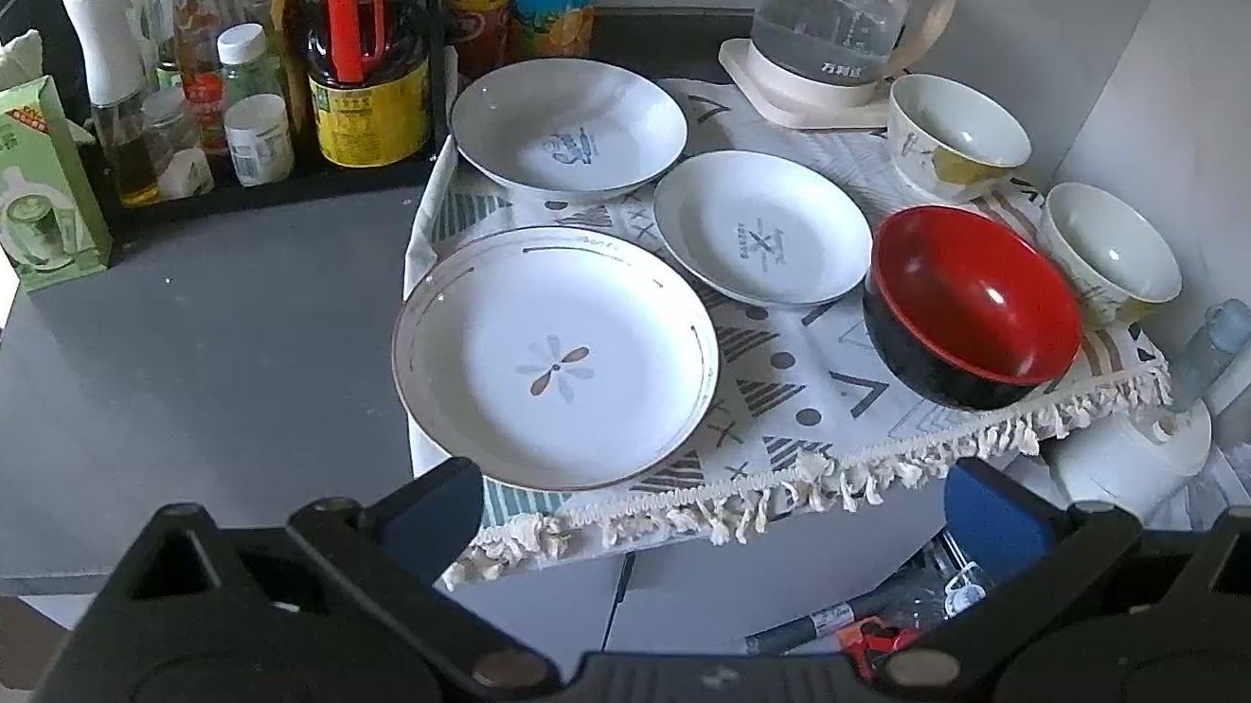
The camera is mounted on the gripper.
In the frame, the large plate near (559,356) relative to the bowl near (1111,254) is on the left.
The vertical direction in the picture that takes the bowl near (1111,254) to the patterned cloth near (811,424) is down.
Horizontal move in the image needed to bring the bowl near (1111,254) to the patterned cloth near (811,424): left.
